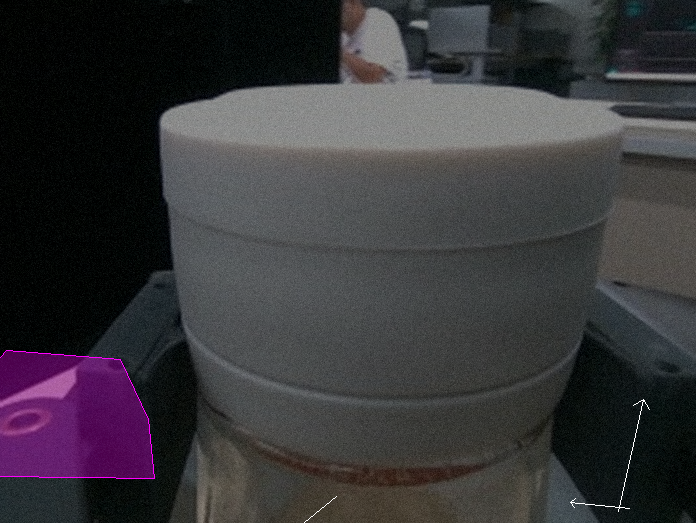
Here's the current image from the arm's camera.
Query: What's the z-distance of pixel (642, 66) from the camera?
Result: Approx. 2.07 m
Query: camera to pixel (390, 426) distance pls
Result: Approx. 0.07 m
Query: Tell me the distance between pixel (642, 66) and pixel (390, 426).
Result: Approx. 2.35 m
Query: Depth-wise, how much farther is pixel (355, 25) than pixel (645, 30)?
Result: Approx. 0.51 m
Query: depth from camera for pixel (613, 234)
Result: Approx. 1.73 m
